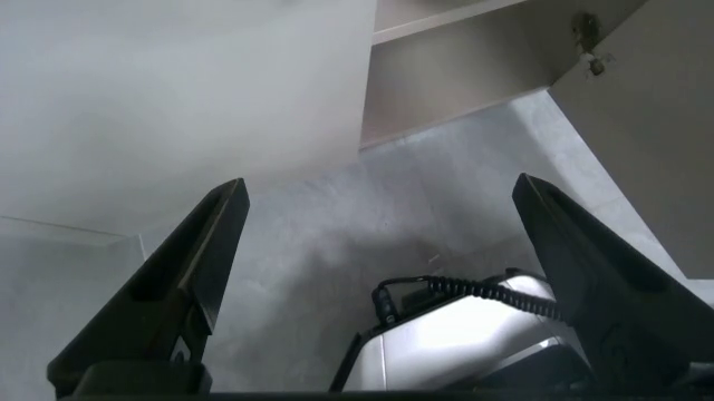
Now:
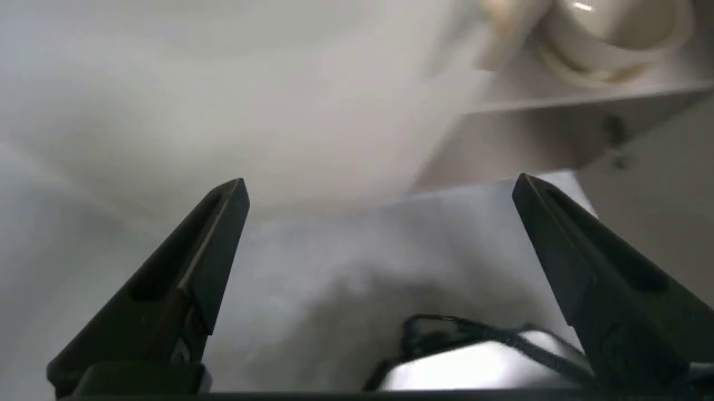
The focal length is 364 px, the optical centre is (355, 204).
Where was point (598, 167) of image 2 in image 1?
[573, 78]
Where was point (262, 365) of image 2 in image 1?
[248, 353]
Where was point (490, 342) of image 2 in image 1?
[469, 297]
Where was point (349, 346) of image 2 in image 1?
[335, 319]
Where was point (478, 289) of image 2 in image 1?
[463, 235]
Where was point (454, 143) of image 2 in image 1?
[406, 80]
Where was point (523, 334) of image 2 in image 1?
[505, 282]
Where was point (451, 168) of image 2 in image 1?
[406, 110]
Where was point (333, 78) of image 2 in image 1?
[150, 20]
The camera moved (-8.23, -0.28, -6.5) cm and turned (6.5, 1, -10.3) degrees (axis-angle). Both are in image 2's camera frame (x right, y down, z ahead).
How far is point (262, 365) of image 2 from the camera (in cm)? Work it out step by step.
Match in image 1: (248, 353)
Lens distortion: small
Corrected for the turn = (248, 353) rotated by (-6.5, -1, 10.3) degrees = (205, 381)
Parallax in x = 205 - 262 = -57 px
Pixels from centre = 205 - 355 = -150 px
Depth = (focal length · move right - pixels from centre · move ahead) / parallax = (364 · (-8.23) - (-150) · (-6.5)) / (-57) = (-2995.72 - 975) / (-57) = -3970.72 / (-57) = 69.7 cm
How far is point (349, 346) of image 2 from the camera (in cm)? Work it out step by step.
Match in image 1: (335, 319)
Lens distortion: small
Corrected for the turn = (335, 319) rotated by (-6.5, -1, 10.3) degrees = (303, 360)
Parallax in x = 303 - 349 = -46 px
Pixels from centre = 303 - 355 = -52 px
Depth = (focal length · move right - pixels from centre · move ahead) / parallax = (364 · (-8.23) - (-52) · (-6.5)) / (-46) = (-2995.72 - 338) / (-46) = -3333.72 / (-46) = 72.5 cm
